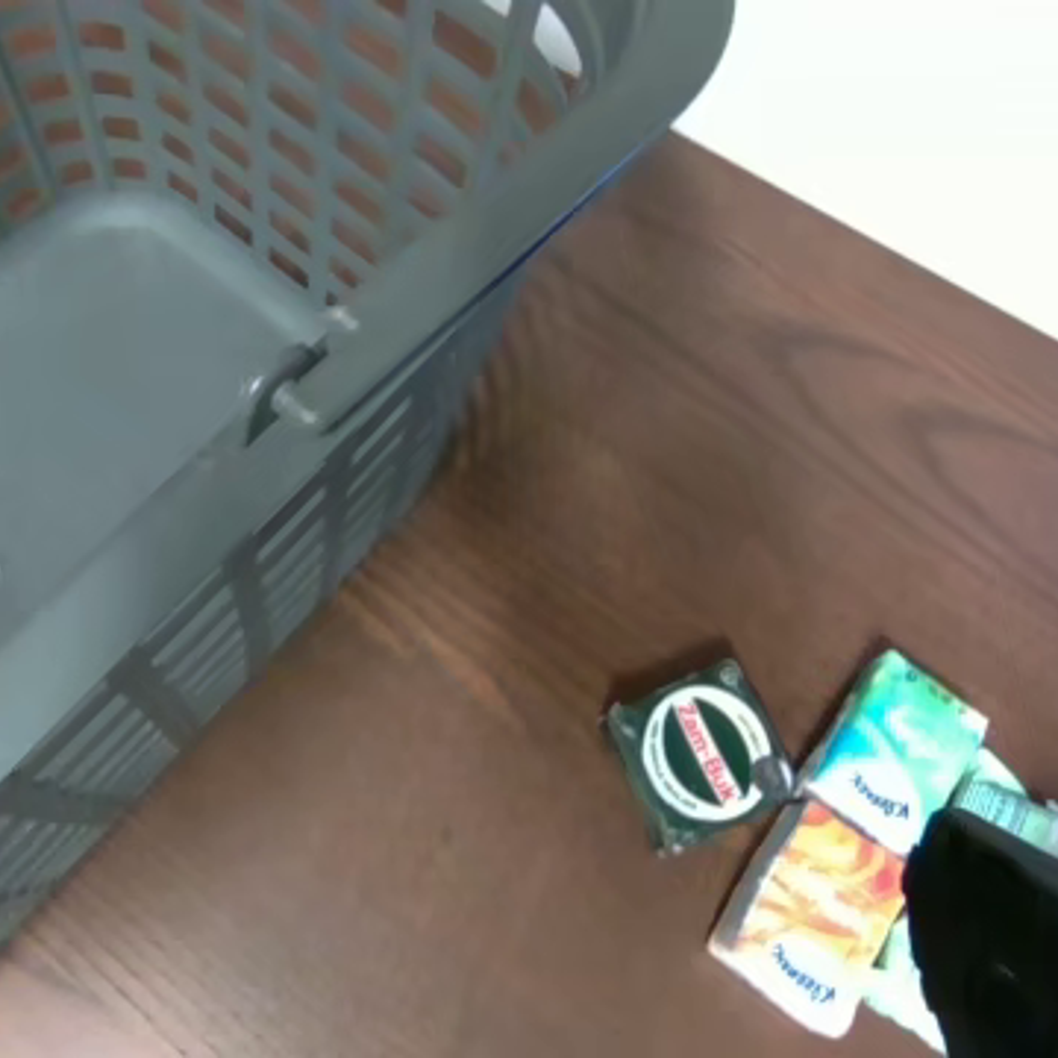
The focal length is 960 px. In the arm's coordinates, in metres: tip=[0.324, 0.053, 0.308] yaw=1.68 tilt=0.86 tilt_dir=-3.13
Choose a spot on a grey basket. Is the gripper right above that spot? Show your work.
Grey basket: at (4, 283)
Where the gripper would land: (345, 919)
Error right in the picture ≈ -0.176 m
Error up in the picture ≈ 0.276 m
Picture right, in the arm's axes = (cos(yaw), sin(yaw)) = (cos(1.68), sin(1.68)) = (-0.109, 0.994)
Picture up, in the arm's axes = (-sin(yaw), cos(yaw)) = (-0.994, -0.109)
Move = error right × picture right + error up × picture up = -0.176 × (-0.109, 0.994) + 0.276 × (-0.994, -0.109) = (-0.255, -0.205) m
Goal = tip + move = (0.324, 0.053) + (-0.255, -0.205) = (0.069, -0.152) m
Length of the move = √((-0.255)² + (-0.205)²) = 0.327 m
Lined up (within 0.02 m)? 0.327 ≥ 0.02, so no
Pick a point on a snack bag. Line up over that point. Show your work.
Snack bag: at (815, 909)
Where the gripper would land: (345, 919)
Error right in the picture ≈ 0.184 m
Error up in the picture ≈ 0.005 m
Picture right, in the arm's axes = (cos(yaw), sin(yaw)) = (cos(1.68), sin(1.68)) = (-0.109, 0.994)
Picture up, in the arm's axes = (-sin(yaw), cos(yaw)) = (-0.994, -0.109)
Move = error right × picture right + error up × picture up = 0.184 × (-0.109, 0.994) + 0.005 × (-0.994, -0.109) = (-0.025, 0.182) m
Goal = tip + move = (0.324, 0.053) + (-0.025, 0.182) = (0.299, 0.235) m
Length of the move = √((-0.025)² + 0.182²) = 0.184 m
Lined up before moving (within 0.02 m)? 0.184 ≥ 0.02, so no
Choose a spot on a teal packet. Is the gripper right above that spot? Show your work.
Teal packet: at (886, 768)
Where the gripper would land: (345, 919)
Error right in the picture ≈ 0.221 m
Error up in the picture ≈ 0.060 m
Picture right, in the arm's axes = (cos(yaw), sin(yaw)) = (cos(1.68), sin(1.68)) = (-0.109, 0.994)
Picture up, in the arm's axes = (-sin(yaw), cos(yaw)) = (-0.994, -0.109)
Move = error right × picture right + error up × picture up = 0.221 × (-0.109, 0.994) + 0.060 × (-0.994, -0.109) = (-0.084, 0.213) m
Goal = tip + move = (0.324, 0.053) + (-0.084, 0.213) = (0.240, 0.266) m
Length of the move = √((-0.084)² + 0.213²) = 0.229 m
Lined up (within 0.02 m)? 0.229 ≥ 0.02, so no
